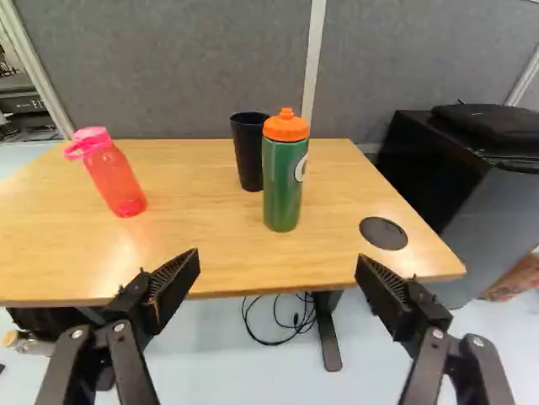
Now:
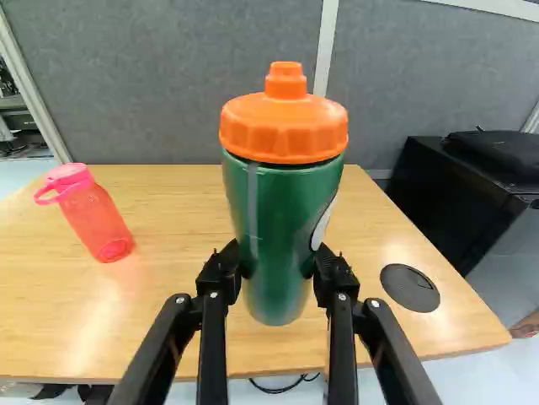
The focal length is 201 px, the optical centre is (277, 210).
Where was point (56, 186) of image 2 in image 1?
[82, 144]
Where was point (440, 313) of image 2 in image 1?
[405, 250]
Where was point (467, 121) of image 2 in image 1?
[453, 95]
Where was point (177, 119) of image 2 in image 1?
[176, 94]
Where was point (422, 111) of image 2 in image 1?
[409, 86]
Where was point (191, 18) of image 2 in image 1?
out of view
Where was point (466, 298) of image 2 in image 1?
[430, 241]
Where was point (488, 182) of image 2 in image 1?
[461, 148]
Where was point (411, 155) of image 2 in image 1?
[398, 129]
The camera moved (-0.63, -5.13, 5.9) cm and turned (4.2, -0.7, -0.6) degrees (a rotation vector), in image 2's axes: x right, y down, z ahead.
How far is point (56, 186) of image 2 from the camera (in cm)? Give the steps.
Same point in image 1: (82, 144)
Lens distortion: too large to triangulate
Depth by eye ≈ 26.4 cm
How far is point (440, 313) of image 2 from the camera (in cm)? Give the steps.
Same point in image 1: (405, 250)
Lens distortion: small
With the camera's turn undone = (405, 250) rotated by (-4.2, 0.7, 0.6) degrees = (410, 267)
Parallax in y = 267 - 313 = -46 px
Pixels from centre = 267 - 210 = 57 px
Depth = (focal length × move down - pixels from centre × move ahead) / parallax = (201 × (-5.13) - 57 × 5.9) / (-46) = (-1031.13 - 336.3) / (-46) = -1367.43 / (-46) = 29.7 cm
